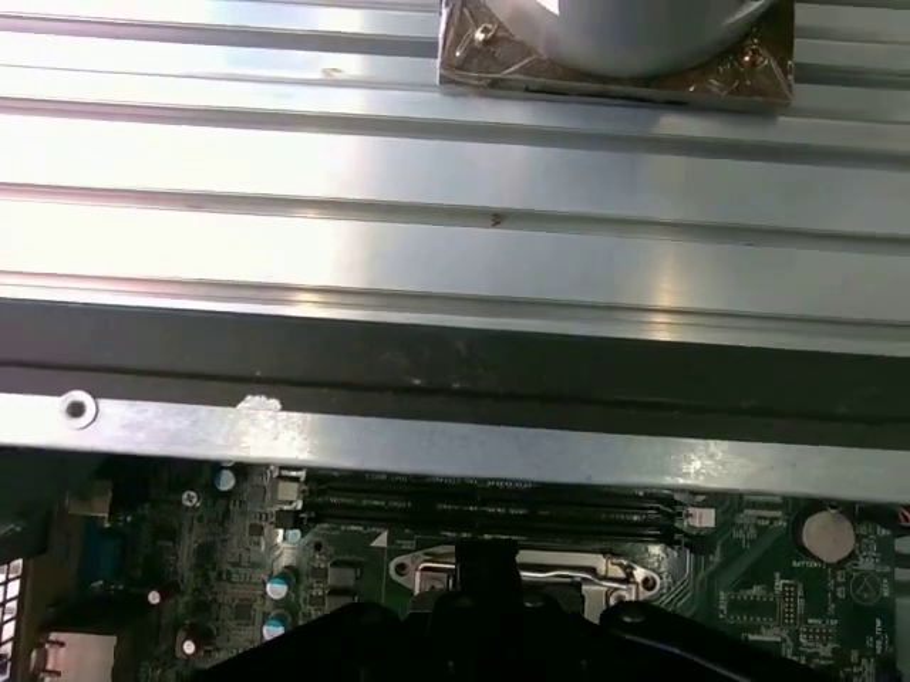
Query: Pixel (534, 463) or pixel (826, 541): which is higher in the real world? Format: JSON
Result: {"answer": "pixel (534, 463)"}
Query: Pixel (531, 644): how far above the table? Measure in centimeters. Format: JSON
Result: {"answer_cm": 14.2}
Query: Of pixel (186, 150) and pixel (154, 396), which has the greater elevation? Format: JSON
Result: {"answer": "pixel (154, 396)"}
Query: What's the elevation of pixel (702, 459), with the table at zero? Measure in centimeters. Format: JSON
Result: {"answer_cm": 17.4}
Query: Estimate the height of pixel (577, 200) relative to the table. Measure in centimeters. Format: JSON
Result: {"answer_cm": 0.0}
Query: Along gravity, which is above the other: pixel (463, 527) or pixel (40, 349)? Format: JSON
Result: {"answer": "pixel (40, 349)"}
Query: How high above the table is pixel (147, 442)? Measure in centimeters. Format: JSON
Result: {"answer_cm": 17.3}
